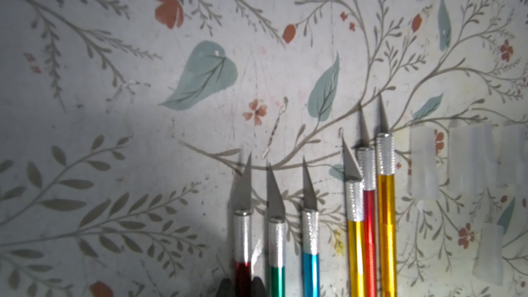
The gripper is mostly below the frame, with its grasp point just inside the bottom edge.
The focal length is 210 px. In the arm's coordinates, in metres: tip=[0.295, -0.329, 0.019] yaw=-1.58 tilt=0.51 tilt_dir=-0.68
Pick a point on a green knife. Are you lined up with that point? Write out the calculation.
Green knife: pixel (276, 273)
Going straight down, the gripper lands at: (239, 287)
Gap right in the image: about 0.017 m
Gap up in the image: about 0.005 m
Image right, in the arm's axes = (cos(yaw), sin(yaw)) = (cos(-1.58), sin(-1.58)) = (-0.009, -1.000)
Image up, in the arm's axes = (-sin(yaw), cos(yaw)) = (1.000, -0.009)
Move = gap right * image right + gap up * image up = 0.017 * (-0.009, -1.000) + 0.005 * (1.000, -0.009) = (0.005, -0.017) m
Goal = tip + move = (0.295, -0.329) + (0.005, -0.017) = (0.300, -0.346) m
Distance to move = sqrt(0.005^2 + (-0.017)^2) = 0.018 m
Lined up (within 0.02 m)? 0.018 < 0.02, so yes
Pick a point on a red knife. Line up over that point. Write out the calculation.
Red knife: pixel (242, 235)
Going straight down, the gripper lands at: (239, 287)
Gap right in the image: about 0.002 m
Gap up in the image: about 0.024 m
Image right, in the arm's axes = (cos(yaw), sin(yaw)) = (cos(-1.58), sin(-1.58)) = (-0.009, -1.000)
Image up, in the arm's axes = (-sin(yaw), cos(yaw)) = (1.000, -0.009)
Move = gap right * image right + gap up * image up = 0.002 * (-0.009, -1.000) + 0.024 * (1.000, -0.009) = (0.024, -0.002) m
Goal = tip + move = (0.295, -0.329) + (0.024, -0.002) = (0.319, -0.331) m
Distance to move = sqrt(0.024^2 + (-0.002)^2) = 0.024 m
Lined up to begin with (within 0.02 m)? 0.024 >= 0.02, so no
